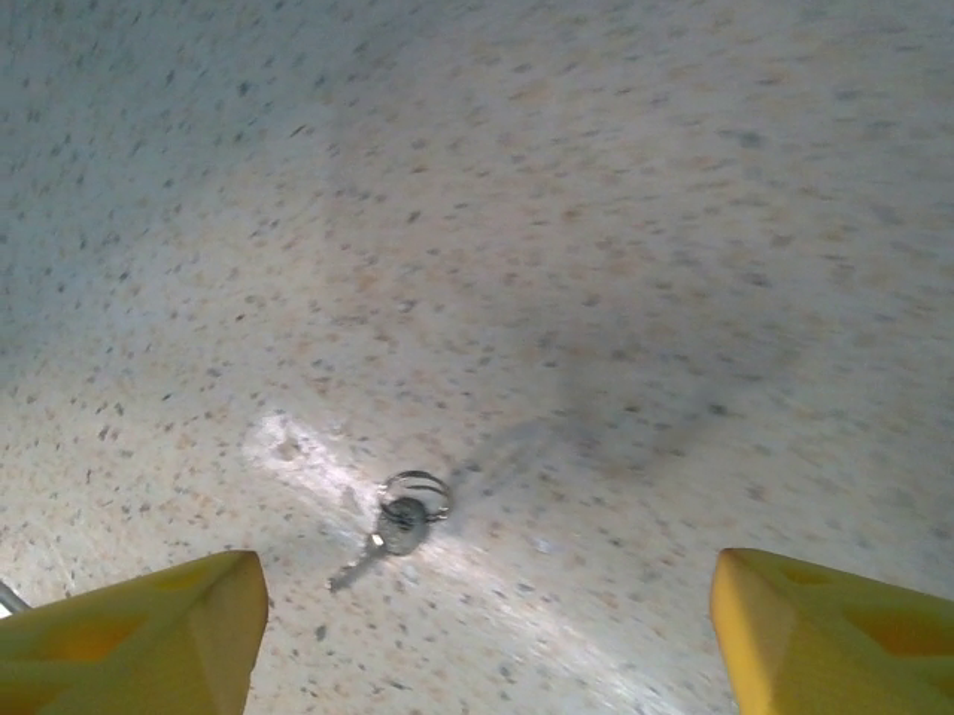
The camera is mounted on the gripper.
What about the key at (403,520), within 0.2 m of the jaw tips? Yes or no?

Yes.

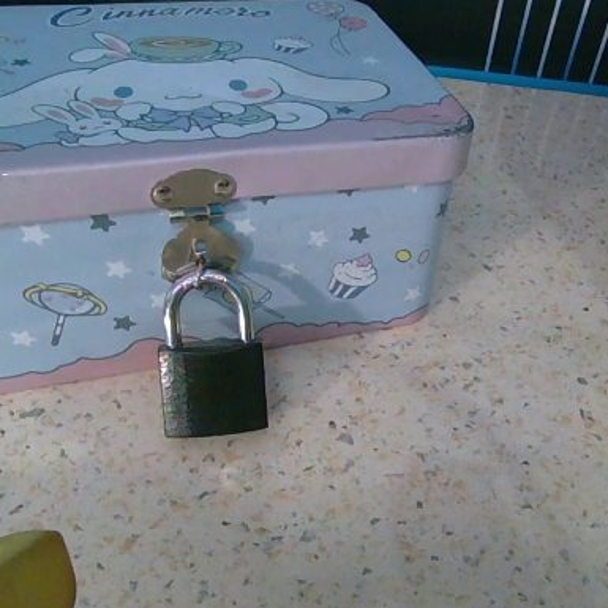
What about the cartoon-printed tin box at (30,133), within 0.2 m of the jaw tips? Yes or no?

Yes.

